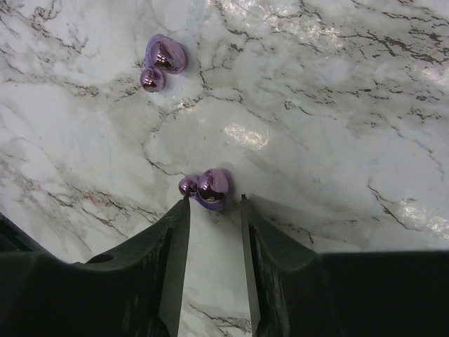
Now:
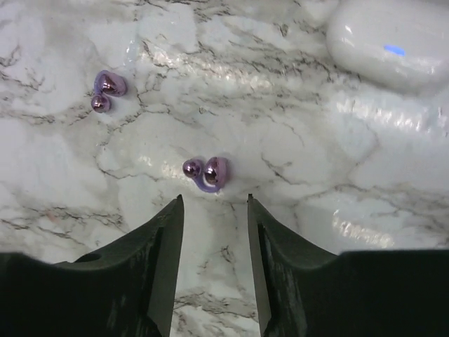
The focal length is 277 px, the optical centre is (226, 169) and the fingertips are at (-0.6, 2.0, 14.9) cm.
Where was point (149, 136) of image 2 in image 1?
[211, 129]
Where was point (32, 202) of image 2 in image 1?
[75, 181]
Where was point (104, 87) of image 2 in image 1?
[158, 60]
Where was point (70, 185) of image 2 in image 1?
[114, 171]
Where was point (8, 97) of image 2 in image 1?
[50, 58]
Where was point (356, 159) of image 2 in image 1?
out of view
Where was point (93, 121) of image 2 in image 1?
[143, 100]
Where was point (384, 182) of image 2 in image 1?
out of view
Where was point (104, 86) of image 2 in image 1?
[157, 59]
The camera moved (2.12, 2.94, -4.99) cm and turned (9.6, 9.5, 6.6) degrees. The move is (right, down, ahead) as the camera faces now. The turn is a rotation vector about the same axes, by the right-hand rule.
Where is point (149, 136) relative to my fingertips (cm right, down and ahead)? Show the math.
In image 1: (211, 129)
Lens distortion: small
Corrected for the turn = (211, 129) rotated by (-9.6, -9.5, -6.6) degrees = (163, 180)
Parallax in y = 180 - 136 = 44 px
Pixels from centre = 180 - 169 = 11 px
Depth = (focal length * move down - pixels from centre * move ahead) / parallax = (277 * 2.94 - 11 * (-4.99)) / 44 = (814.38 - (-54.89)) / 44 = 869.27 / 44 = 19.8 cm
Right of the camera = (x - centre x) * depth / focal length = (149 - 226) * 19.8 / 277 = -5.5 cm
Down from the camera = (y - centre y) * depth / focal length = (136 - 169) * 19.8 / 277 = -2.4 cm
From the fingertips = (right, down, depth) - fingertips = (-5.5, -2.4, 19.8) - (-0.6, 2.0, 14.9) = (-4.9, -4.4, 4.9) cm
Between the fingers? no
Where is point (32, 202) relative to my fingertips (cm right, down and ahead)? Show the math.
In image 1: (75, 181)
Lens distortion: small
Corrected for the turn = (75, 181) rotated by (-9.6, -9.5, -6.6) degrees = (9, 256)
Parallax in y = 256 - 202 = 54 px
Pixels from centre = 256 - 169 = 87 px
Depth = (focal length * move down - pixels from centre * move ahead) / parallax = (277 * 2.94 - 87 * (-4.99)) / 54 = (814.38 - (-434.13)) / 54 = 1248.51 / 54 = 23.1 cm
Right of the camera ~ -16.4 cm
Down from the camera ~ 2.8 cm
From the fingertips = (right, down, depth) - fingertips = (-16.4, 2.8, 23.1) - (-0.6, 2.0, 14.9) = (-15.8, 0.8, 8.2) cm
Between the fingers? no
